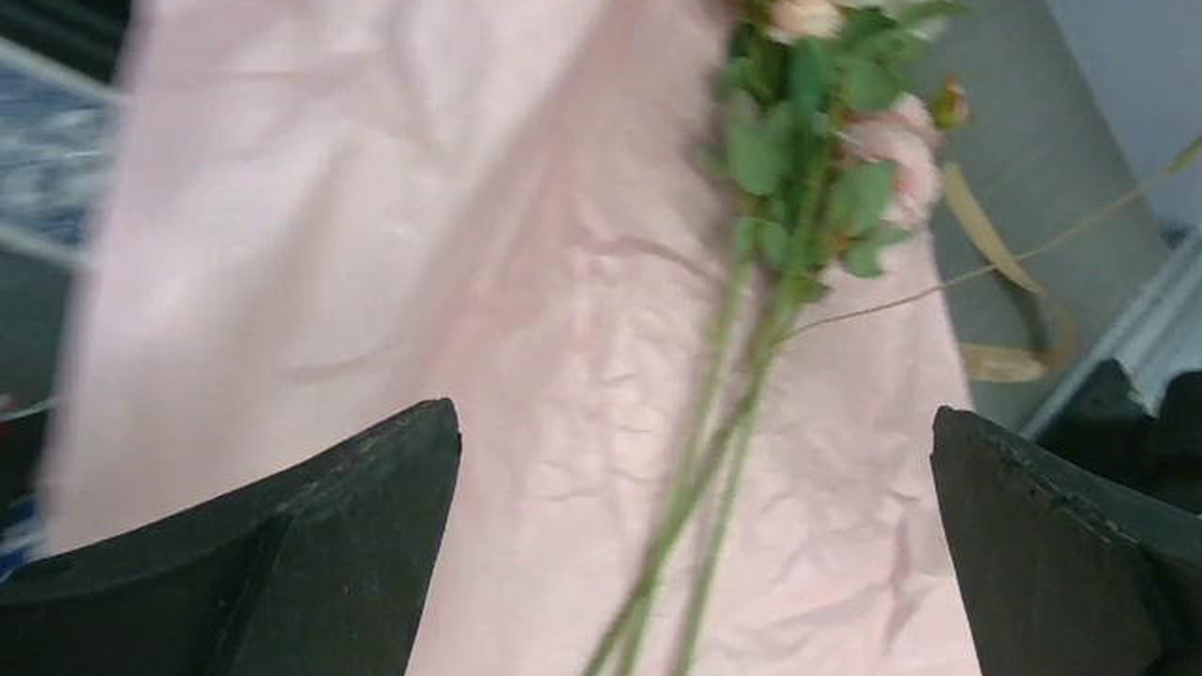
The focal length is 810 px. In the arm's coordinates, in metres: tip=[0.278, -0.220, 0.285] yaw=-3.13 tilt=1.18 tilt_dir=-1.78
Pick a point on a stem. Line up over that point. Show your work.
Stem: at (742, 261)
Spot straight below the gripper: (413, 477)
Error right in the image ≈ 0.170 m
Error up in the image ≈ 0.127 m
Image right, in the arm's axes = (cos(yaw), sin(yaw)) = (cos(-3.13), sin(-3.13)) = (-1.000, -0.012)
Image up, in the arm's axes = (-sin(yaw), cos(yaw)) = (0.012, -1.000)
Move = error right · image right + error up · image up = 0.170 · (-1.000, -0.012) + 0.127 · (0.012, -1.000) = (-0.168, -0.129) m
New position = tip + move = (0.278, -0.220) + (-0.168, -0.129) = (0.110, -0.349) m
Distance to move = √((-0.168)² + (-0.129)²) = 0.212 m
Already lined up (within 0.02 m)? 0.212 ≥ 0.02, so no
